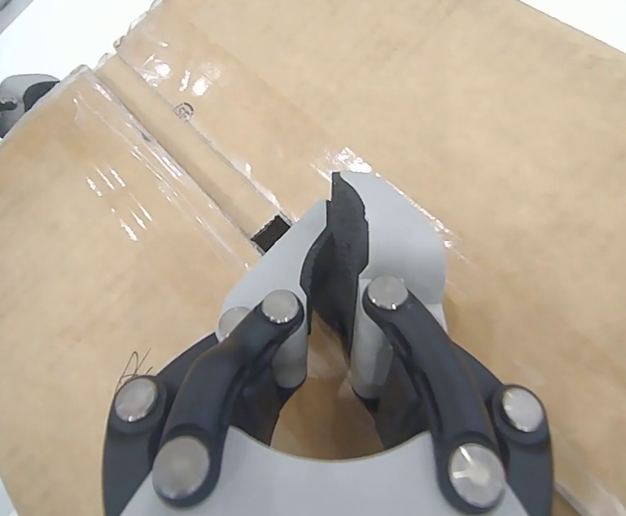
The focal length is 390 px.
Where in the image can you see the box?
(522,139)

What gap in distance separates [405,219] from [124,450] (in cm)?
7.6

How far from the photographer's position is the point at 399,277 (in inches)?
3.82

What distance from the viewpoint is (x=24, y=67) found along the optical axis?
450 mm

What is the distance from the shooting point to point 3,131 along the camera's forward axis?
0.801ft

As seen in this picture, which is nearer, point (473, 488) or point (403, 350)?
point (473, 488)

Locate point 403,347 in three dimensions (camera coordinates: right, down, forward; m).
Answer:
(0.017, 0.018, 0.079)

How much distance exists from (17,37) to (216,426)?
2.048ft

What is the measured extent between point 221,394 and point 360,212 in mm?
56

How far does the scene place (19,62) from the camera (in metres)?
0.46

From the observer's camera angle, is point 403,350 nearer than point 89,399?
Yes

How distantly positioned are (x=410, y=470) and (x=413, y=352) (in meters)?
0.02

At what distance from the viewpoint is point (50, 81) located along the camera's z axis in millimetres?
264

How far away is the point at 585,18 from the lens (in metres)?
0.28

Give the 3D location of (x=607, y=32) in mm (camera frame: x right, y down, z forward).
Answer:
(238, -180, 271)

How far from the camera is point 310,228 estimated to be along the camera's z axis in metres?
0.12

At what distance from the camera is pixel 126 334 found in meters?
0.15
